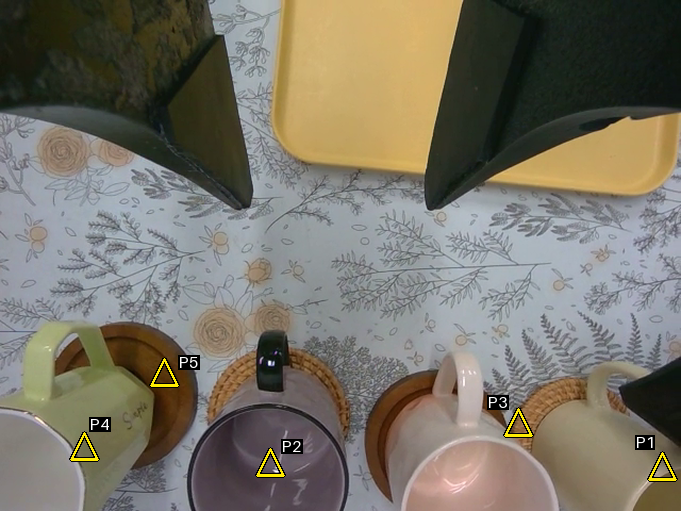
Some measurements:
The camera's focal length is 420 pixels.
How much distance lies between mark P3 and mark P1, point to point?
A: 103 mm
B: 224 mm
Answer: A
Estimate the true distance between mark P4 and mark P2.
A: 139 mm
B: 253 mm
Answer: A
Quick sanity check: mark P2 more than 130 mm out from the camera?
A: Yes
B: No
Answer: A
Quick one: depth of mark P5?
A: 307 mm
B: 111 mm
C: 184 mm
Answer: A
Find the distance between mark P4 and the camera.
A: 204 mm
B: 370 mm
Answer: A
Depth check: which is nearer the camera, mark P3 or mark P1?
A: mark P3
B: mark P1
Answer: B
